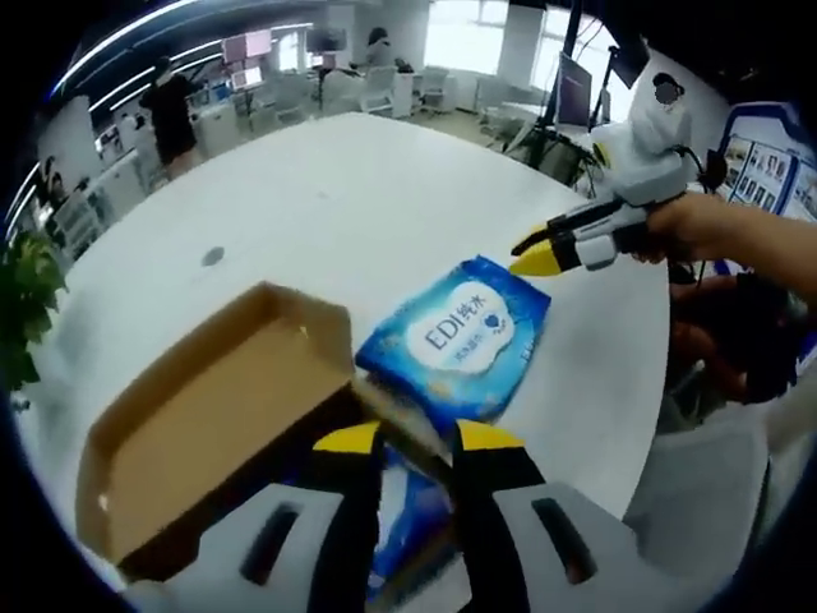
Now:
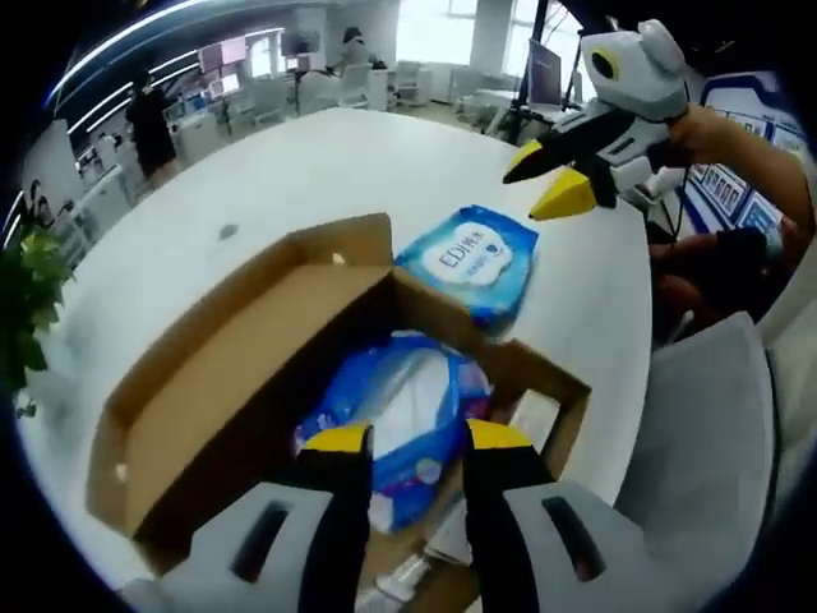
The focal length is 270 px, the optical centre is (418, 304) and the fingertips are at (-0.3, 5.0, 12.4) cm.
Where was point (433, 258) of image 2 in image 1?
[418, 335]
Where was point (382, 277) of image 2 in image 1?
[335, 391]
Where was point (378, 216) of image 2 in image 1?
[338, 309]
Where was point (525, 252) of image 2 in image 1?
[530, 325]
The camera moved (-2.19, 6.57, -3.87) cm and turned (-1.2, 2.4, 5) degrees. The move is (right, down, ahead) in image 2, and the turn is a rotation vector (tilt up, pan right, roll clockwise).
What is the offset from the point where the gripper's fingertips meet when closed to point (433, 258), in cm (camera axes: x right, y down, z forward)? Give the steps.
Same point in image 1: (418, 335)
Lens distortion: small
Without the rotation = (418, 335) rotated by (1.2, -2.4, -5) degrees = (409, 330)
Shift in y = 330 - 258 = 72 px
Pixels from centre = 330 - 304 = 26 px
Depth = (focal length * move down - pixels from centre * move ahead) / shift = (270 * 6.57 - 26 * (-3.87)) / 72 = (1773.9 - (-100.62)) / 72 = 1874.52 / 72 = 26.0 cm
Right of the camera = (x - centre x) * depth / focal length = (433 - 418) * 26.0 / 270 = 1.4 cm
Down from the camera = (y - centre y) * depth / focal length = (258 - 304) * 26.0 / 270 = -4.4 cm
Offset = (right, down, depth) - fingertips = (1.4, -4.4, 26.0) - (-0.3, 5.0, 12.4) = (1.7, -9.4, 13.6) cm
Between the fingers? no
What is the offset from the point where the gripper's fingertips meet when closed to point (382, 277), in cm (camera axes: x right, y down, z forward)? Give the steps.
Same point in image 1: (335, 391)
Lens distortion: small
Without the rotation = (335, 391) rotated by (1.2, -2.4, -5) degrees = (331, 393)
Shift in y = 393 - 277 = 116 px
Pixels from centre = 393 - 304 = 89 px
Depth = (focal length * move down - pixels from centre * move ahead) / shift = (270 * 6.57 - 89 * (-3.87)) / 116 = (1773.9 - (-344.43)) / 116 = 2118.33 / 116 = 18.3 cm
Right of the camera = (x - centre x) * depth / focal length = (382 - 418) * 18.3 / 270 = -2.4 cm
Down from the camera = (y - centre y) * depth / focal length = (277 - 304) * 18.3 / 270 = -1.8 cm
Offset = (right, down, depth) - fingertips = (-2.4, -1.8, 18.3) - (-0.3, 5.0, 12.4) = (-2.1, -6.8, 5.9) cm
Between the fingers? no
